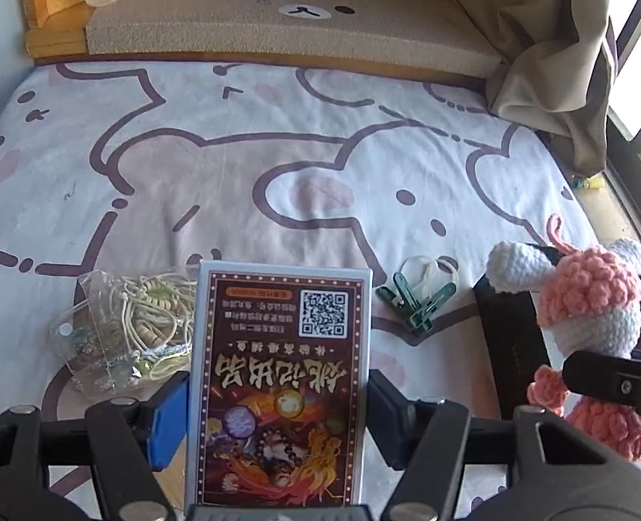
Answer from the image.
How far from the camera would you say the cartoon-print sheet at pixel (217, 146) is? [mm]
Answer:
436 millimeters
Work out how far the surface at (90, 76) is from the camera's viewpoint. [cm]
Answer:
47.1 centimeters
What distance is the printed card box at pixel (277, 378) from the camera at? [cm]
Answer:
13.6 centimeters
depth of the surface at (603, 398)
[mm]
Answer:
159 millimeters
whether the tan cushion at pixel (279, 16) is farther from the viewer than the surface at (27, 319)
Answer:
yes
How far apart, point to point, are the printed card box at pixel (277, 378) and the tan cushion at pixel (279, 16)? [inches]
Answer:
19.7 inches
